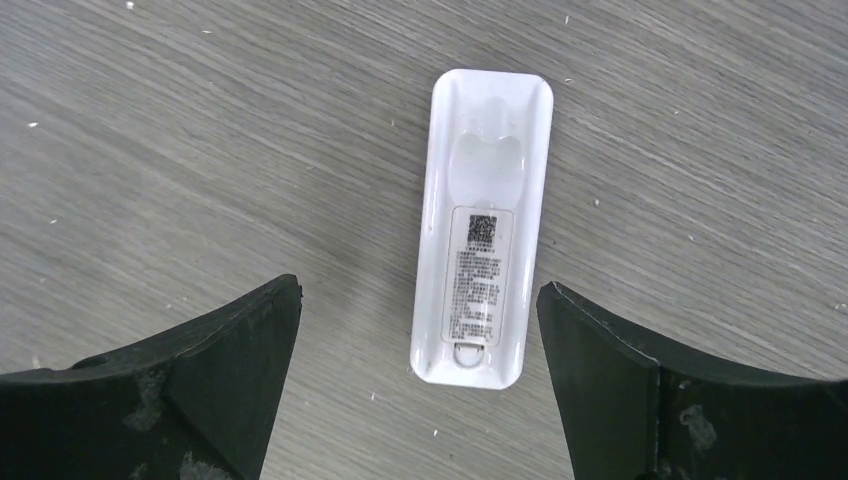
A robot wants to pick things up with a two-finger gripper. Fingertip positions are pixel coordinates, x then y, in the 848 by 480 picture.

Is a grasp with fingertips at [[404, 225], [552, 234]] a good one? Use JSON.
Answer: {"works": true}

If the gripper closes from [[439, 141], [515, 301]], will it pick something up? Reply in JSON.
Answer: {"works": false, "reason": "too_narrow"}

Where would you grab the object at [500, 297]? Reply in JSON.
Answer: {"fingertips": [[396, 225], [558, 240]]}

